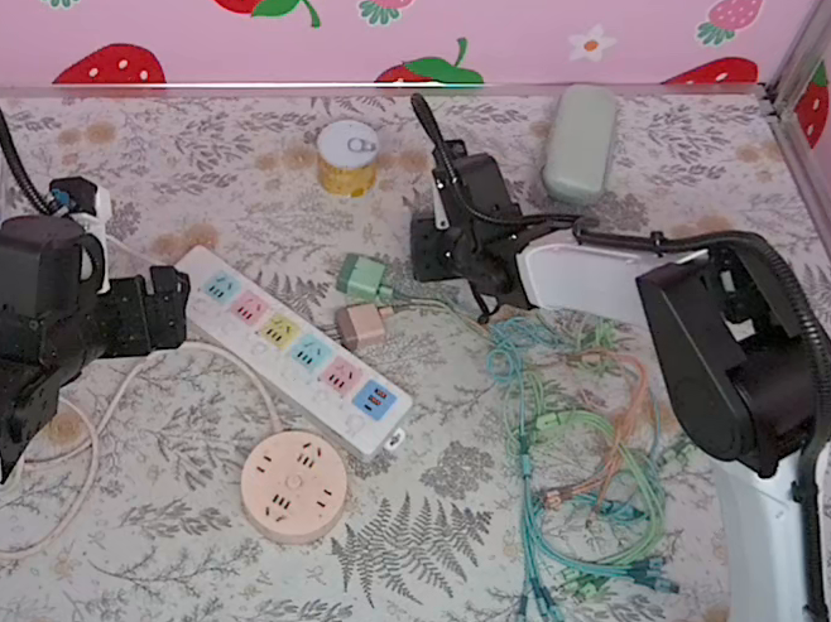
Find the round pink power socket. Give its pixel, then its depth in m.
(294, 486), 0.873 m
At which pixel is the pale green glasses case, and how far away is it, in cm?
(581, 133), 116.2 cm
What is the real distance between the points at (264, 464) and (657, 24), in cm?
76.1
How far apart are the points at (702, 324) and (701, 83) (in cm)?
79.4
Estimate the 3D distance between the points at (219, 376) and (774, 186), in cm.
72.6
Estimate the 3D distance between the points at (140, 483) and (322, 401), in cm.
19.6
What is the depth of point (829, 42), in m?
1.184
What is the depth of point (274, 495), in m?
0.868
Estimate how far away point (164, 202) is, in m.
1.127
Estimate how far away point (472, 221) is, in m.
0.849
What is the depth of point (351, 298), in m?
1.035
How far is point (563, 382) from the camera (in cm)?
97.0
